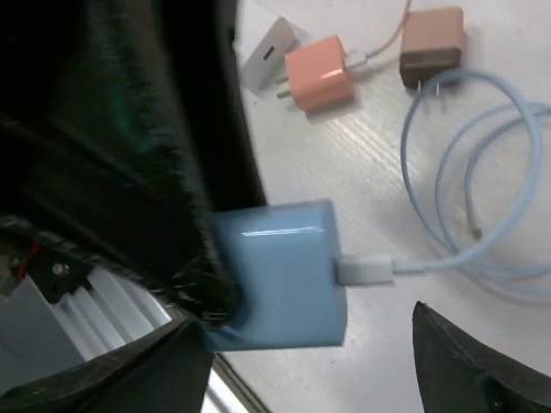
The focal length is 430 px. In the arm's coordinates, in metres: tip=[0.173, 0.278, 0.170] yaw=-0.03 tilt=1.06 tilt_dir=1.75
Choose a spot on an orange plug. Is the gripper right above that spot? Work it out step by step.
Orange plug: at (319, 76)
Spot straight below the gripper: (312, 314)
Offset right in the picture: about -0.049 m
Offset up in the picture: about 0.175 m
Picture right, in the arm's axes = (cos(yaw), sin(yaw)) = (cos(-0.03), sin(-0.03)) = (1.000, -0.030)
Picture up, in the arm's axes = (-sin(yaw), cos(yaw)) = (0.030, 1.000)
Move = offset right * picture right + offset up * picture up = -0.049 * (1.000, -0.030) + 0.175 * (0.030, 1.000) = (-0.044, 0.176) m
Goal = tip + move = (0.173, 0.278) + (-0.044, 0.176) = (0.129, 0.454) m
Length of the move = sqrt((-0.044)^2 + 0.176^2) = 0.181 m
Lined up (within 0.02 m)? 0.181 >= 0.02, so no
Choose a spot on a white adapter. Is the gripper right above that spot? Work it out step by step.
White adapter: at (270, 53)
Spot straight below the gripper: (312, 314)
Offset right in the picture: about -0.095 m
Offset up in the picture: about 0.210 m
Picture right, in the arm's axes = (cos(yaw), sin(yaw)) = (cos(-0.03), sin(-0.03)) = (1.000, -0.030)
Picture up, in the arm's axes = (-sin(yaw), cos(yaw)) = (0.030, 1.000)
Move = offset right * picture right + offset up * picture up = -0.095 * (1.000, -0.030) + 0.210 * (0.030, 1.000) = (-0.089, 0.213) m
Goal = tip + move = (0.173, 0.278) + (-0.089, 0.213) = (0.084, 0.491) m
Length of the move = sqrt((-0.089)^2 + 0.213^2) = 0.231 m
Lined up (within 0.02 m)? 0.231 >= 0.02, so no
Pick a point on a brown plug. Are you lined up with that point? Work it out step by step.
Brown plug: at (433, 38)
Spot straight below the gripper: (312, 314)
Offset right in the picture: about 0.031 m
Offset up in the picture: about 0.187 m
Picture right, in the arm's axes = (cos(yaw), sin(yaw)) = (cos(-0.03), sin(-0.03)) = (1.000, -0.030)
Picture up, in the arm's axes = (-sin(yaw), cos(yaw)) = (0.030, 1.000)
Move = offset right * picture right + offset up * picture up = 0.031 * (1.000, -0.030) + 0.187 * (0.030, 1.000) = (0.037, 0.186) m
Goal = tip + move = (0.173, 0.278) + (0.037, 0.186) = (0.210, 0.464) m
Length of the move = sqrt(0.037^2 + 0.186^2) = 0.190 m
Lined up (within 0.02 m)? 0.190 >= 0.02, so no
